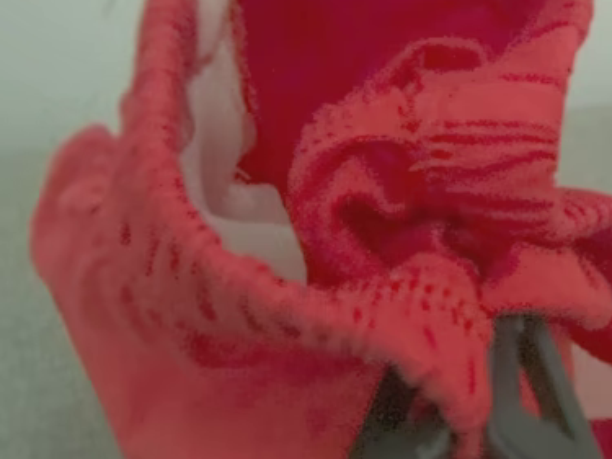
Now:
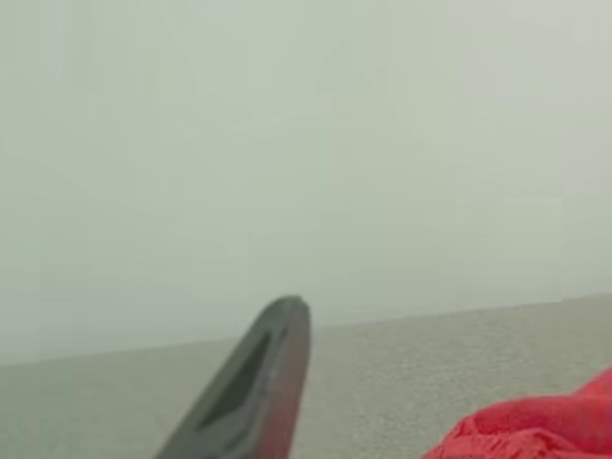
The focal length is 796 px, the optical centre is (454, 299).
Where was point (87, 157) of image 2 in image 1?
out of view
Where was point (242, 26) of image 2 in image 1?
out of view
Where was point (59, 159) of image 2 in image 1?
out of view
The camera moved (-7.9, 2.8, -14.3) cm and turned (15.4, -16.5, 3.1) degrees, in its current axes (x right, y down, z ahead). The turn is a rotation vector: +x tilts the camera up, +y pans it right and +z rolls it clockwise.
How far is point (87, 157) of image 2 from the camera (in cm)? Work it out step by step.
Same point in image 1: out of view, so can't triangulate
Depth ≈ 51.8 cm
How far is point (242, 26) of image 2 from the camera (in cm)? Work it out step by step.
Same point in image 1: out of view, so can't triangulate
Depth ≈ 51.4 cm
